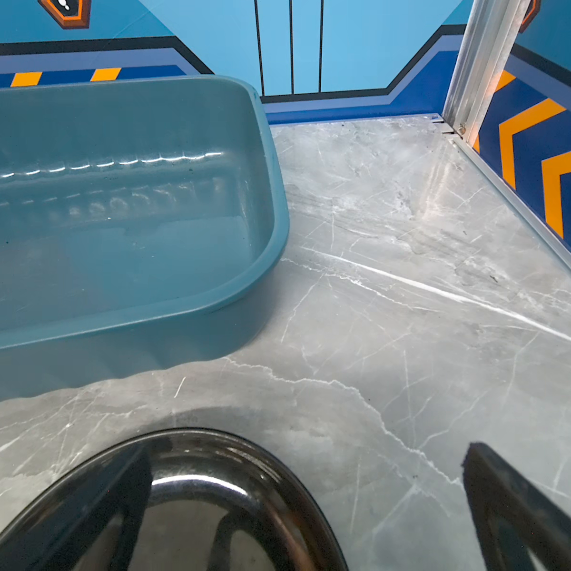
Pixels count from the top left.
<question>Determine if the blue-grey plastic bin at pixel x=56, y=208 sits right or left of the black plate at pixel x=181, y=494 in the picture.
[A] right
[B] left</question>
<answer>[B]</answer>
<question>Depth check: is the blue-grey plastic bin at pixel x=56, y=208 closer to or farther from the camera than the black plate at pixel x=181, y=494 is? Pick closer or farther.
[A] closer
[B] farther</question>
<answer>[B]</answer>
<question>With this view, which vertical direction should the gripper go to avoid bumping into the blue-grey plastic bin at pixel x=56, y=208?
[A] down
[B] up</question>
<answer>[A]</answer>
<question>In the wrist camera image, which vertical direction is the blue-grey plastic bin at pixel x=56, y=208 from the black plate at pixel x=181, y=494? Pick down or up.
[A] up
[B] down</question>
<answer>[A]</answer>
